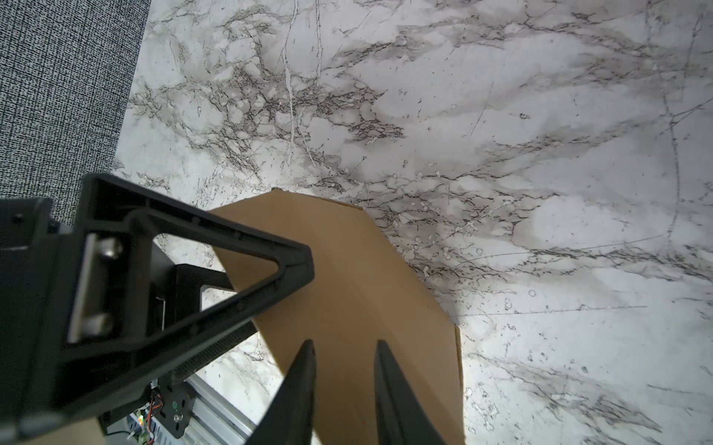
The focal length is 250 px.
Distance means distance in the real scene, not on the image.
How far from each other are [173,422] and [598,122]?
0.620m

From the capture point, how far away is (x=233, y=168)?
379 mm

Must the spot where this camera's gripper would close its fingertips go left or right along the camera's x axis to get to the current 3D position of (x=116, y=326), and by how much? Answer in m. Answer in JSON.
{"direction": "left", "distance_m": 0.071}

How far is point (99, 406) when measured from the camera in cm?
6.9

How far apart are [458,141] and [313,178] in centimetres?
17.5

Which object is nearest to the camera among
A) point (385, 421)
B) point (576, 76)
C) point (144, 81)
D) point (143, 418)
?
point (385, 421)

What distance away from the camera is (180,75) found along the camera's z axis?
1.454 feet

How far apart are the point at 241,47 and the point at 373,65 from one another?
0.228 meters

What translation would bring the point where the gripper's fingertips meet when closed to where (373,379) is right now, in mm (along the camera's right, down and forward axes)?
(10, 13, 8)

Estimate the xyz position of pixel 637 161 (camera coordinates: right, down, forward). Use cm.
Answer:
(24.2, -4.2, 20.8)

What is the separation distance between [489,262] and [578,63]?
0.619 ft

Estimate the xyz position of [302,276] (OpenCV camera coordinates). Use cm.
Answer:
(-1.9, 2.4, 10.7)

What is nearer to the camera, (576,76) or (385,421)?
(385,421)

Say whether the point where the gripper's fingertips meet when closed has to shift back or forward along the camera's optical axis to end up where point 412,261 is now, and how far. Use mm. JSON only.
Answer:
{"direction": "forward", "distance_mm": 175}

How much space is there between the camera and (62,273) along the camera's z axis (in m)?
0.075

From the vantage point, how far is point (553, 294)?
223 millimetres

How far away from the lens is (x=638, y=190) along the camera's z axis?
20.7 centimetres

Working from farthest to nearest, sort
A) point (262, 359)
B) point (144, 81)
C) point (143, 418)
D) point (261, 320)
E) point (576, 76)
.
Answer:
point (144, 81) → point (143, 418) → point (262, 359) → point (576, 76) → point (261, 320)

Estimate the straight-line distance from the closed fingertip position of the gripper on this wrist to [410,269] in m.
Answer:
0.181

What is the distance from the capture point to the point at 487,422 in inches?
9.20

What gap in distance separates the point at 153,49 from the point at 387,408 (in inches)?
26.16

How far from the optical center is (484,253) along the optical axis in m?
0.245

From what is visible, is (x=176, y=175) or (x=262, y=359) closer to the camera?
(x=262, y=359)

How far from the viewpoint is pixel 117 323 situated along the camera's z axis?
2.99 inches

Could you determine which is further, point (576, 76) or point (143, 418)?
point (143, 418)

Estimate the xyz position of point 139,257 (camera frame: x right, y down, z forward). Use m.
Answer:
(-0.070, 0.013, 0.083)

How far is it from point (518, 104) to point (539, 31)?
6.7 centimetres
